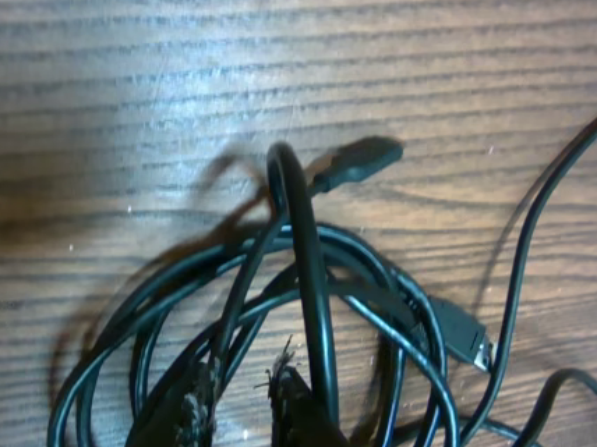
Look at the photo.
For this image, determine the depth of pixel (435,89). Reply in plain English. Pixel (435,89) lies at roughly 167 millimeters from the camera.
How much is the distance from pixel (525,119) to pixel (228,382)? Reply in plain English. From pixel (525,119) to pixel (228,382) it is 151 millimeters.
please estimate depth for pixel (449,226)
Reply in plain English. The distance between the lens and pixel (449,226) is 179 millimeters.
Between pixel (525,119) and pixel (228,382), which is nearer the lens? Reply in plain English. In this photo, of pixel (228,382) and pixel (525,119), the one closer to the camera is pixel (228,382).
Estimate the distance between the camera and pixel (352,382). Reply in plain English. Relative to the camera, pixel (352,382) sits at a depth of 171 millimeters.
Compute the depth of pixel (470,43) in camera coordinates. Reply in plain English. In camera coordinates, pixel (470,43) has a depth of 170 millimeters.
how far away is pixel (495,209) from the camera in this shot
Reply in plain English. The estimated depth of pixel (495,209) from the camera is 188 millimeters.
